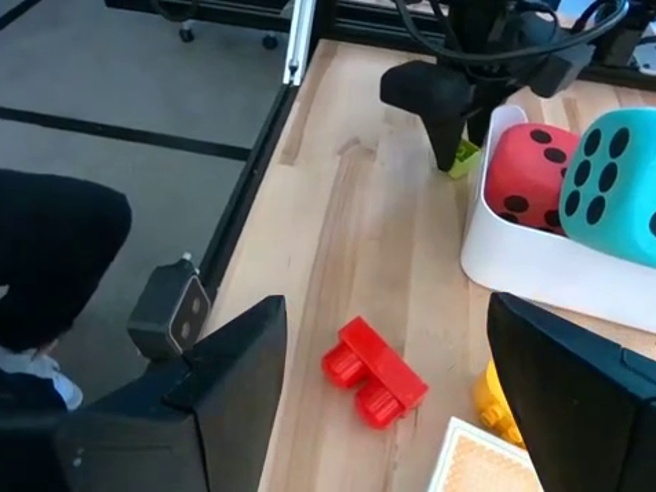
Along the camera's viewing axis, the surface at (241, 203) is 38.8 cm out.
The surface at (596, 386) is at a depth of 6.5 cm.
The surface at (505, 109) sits 35.4 cm from the camera.
